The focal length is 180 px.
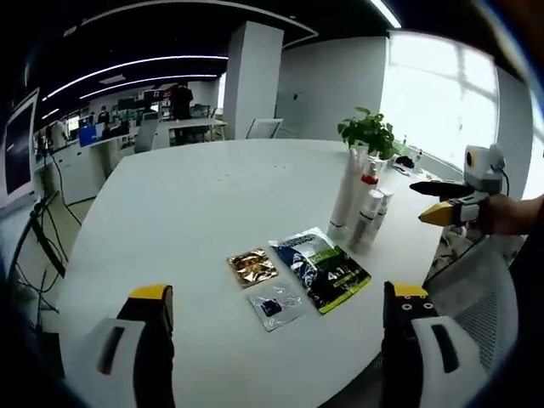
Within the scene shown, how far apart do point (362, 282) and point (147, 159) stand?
0.964 metres

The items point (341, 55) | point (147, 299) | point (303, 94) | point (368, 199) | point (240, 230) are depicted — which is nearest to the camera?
point (147, 299)

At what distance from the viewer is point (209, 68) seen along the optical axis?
14.401ft

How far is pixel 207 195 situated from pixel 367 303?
17.17 inches

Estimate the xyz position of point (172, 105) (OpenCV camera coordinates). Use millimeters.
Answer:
(-2406, -2275, 3228)

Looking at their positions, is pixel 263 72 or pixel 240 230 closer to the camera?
pixel 240 230

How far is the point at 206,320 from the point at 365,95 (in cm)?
297.6

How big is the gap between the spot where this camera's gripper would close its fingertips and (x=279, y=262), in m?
0.172

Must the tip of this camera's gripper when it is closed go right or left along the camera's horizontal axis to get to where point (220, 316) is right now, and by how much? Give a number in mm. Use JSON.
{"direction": "left", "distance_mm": 69}

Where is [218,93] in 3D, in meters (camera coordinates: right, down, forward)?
(-2.049, -3.855, 5.243)

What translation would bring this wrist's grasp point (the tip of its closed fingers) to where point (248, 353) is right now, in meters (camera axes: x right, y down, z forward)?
(-0.029, 0.123, 0.028)

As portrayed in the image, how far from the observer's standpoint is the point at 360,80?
6.756 ft

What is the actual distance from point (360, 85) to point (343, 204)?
2794 mm

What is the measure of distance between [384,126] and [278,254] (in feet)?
3.551

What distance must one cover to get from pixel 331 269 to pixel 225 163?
1.900 feet

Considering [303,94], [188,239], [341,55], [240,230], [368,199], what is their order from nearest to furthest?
[368,199] < [188,239] < [240,230] < [341,55] < [303,94]

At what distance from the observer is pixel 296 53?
109.17 inches

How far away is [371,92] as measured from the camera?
2.005 meters

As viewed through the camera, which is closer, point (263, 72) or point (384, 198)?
point (384, 198)

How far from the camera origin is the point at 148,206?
37.7cm

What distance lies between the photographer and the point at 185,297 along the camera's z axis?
20.4 centimetres

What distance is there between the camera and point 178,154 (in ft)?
2.559

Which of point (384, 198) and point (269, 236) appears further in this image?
point (269, 236)

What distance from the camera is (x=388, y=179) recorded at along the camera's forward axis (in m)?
0.789

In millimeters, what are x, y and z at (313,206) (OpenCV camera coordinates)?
(96, 7, 464)

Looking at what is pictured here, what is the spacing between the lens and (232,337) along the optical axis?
16.8 centimetres

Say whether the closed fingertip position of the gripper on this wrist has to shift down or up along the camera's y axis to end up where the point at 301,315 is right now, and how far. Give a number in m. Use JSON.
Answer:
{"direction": "down", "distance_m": 0.100}
